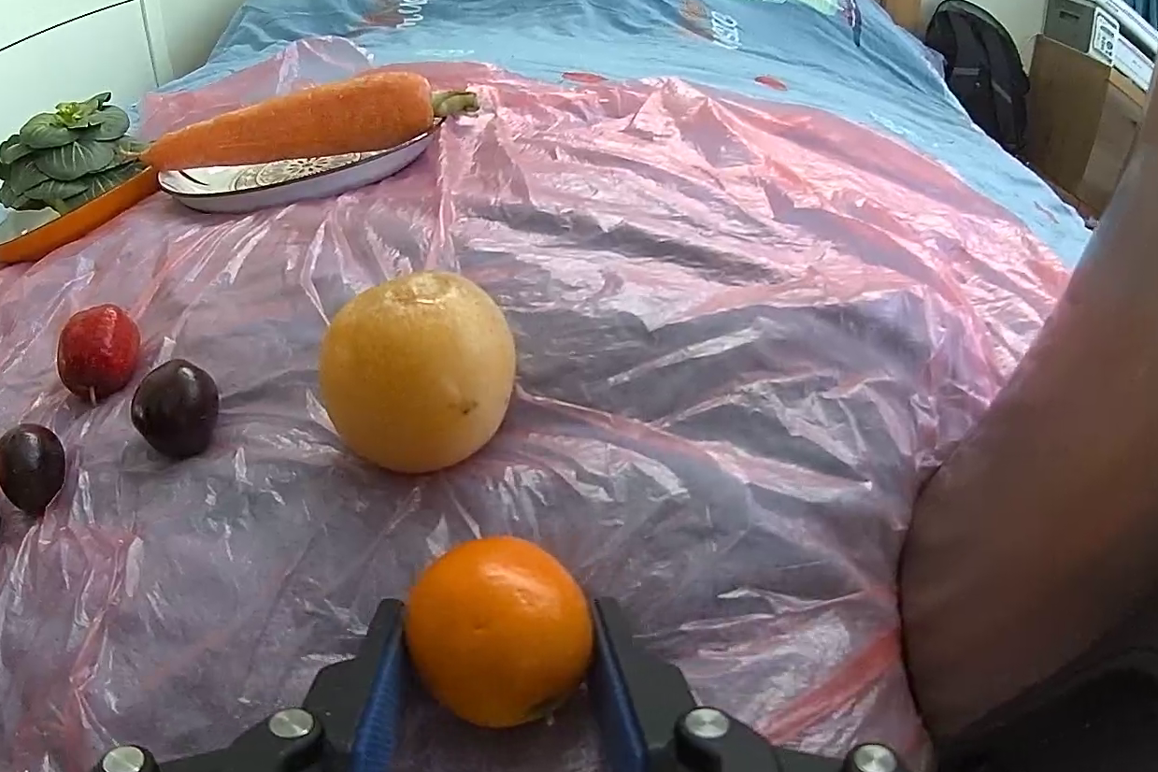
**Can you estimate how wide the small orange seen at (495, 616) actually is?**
3.4 cm

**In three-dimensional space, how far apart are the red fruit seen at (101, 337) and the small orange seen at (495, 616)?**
17.6 cm

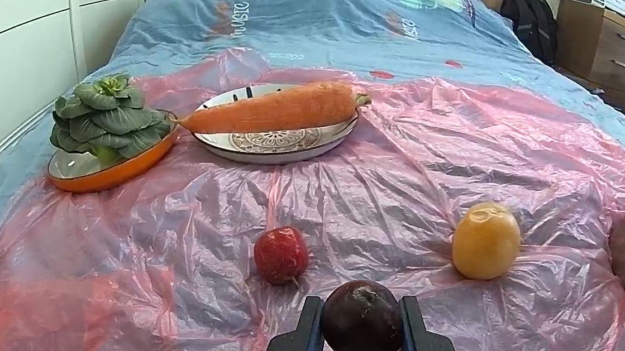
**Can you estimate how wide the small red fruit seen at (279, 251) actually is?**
3.2 cm

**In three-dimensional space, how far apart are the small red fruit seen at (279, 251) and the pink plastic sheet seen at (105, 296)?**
11.6 cm

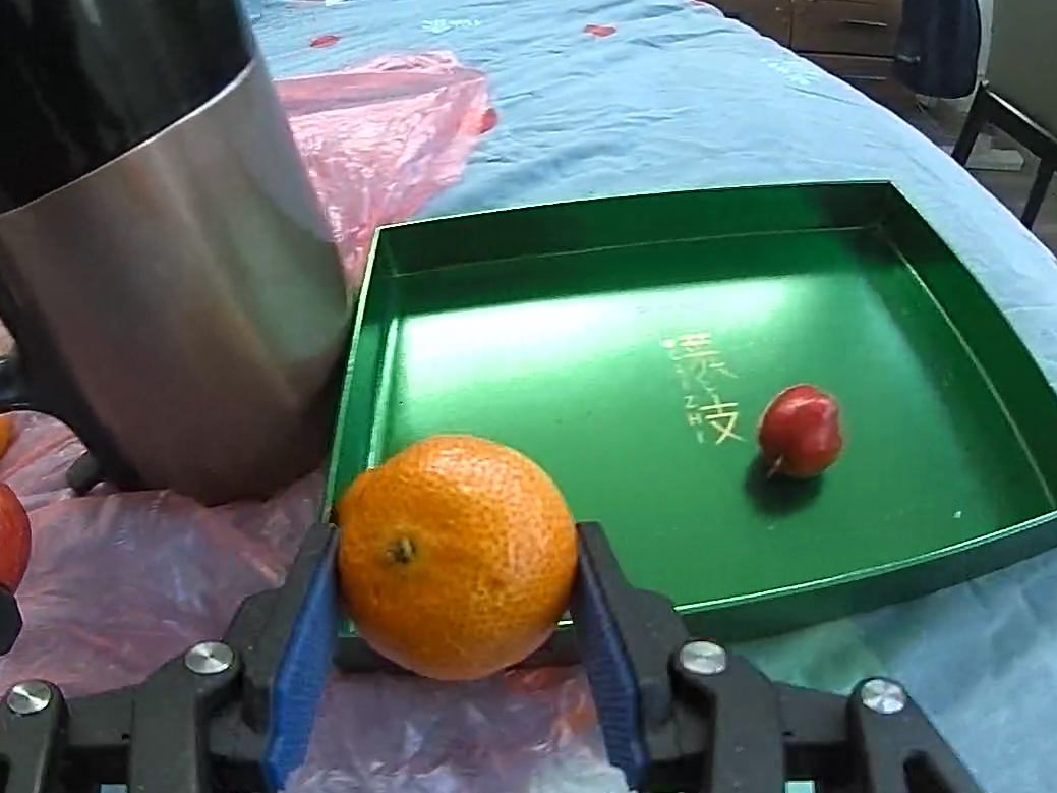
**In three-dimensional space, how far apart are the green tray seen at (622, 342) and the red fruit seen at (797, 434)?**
9.7 cm

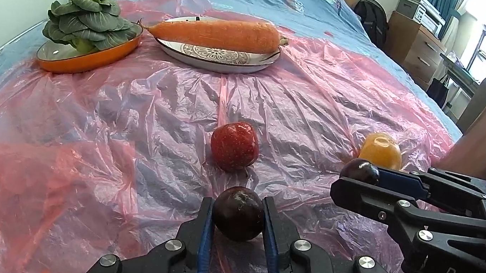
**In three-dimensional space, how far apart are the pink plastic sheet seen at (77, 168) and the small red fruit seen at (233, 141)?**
10.5 cm

